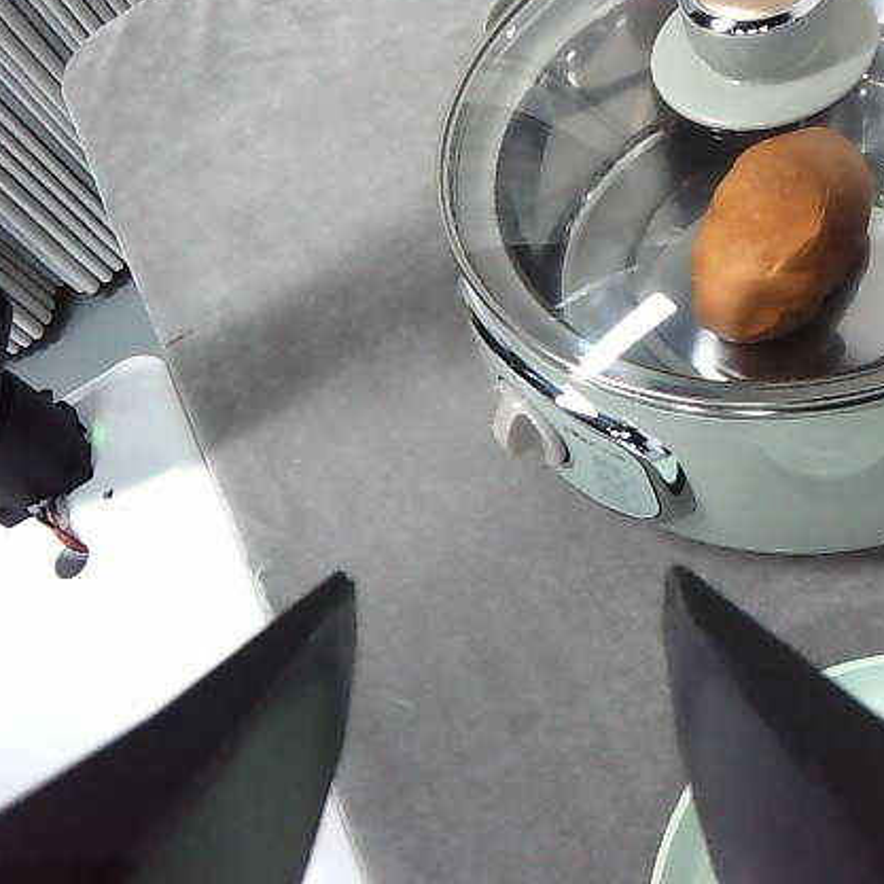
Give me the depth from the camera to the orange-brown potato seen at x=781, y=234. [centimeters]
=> around 35.1 centimeters
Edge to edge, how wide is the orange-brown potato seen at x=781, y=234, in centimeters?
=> around 6.2 centimeters
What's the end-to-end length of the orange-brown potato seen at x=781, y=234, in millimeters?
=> around 90 millimeters
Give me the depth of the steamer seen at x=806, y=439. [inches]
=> around 11.4 inches
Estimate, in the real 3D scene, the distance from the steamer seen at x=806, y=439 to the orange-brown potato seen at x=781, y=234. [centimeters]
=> around 9.3 centimeters
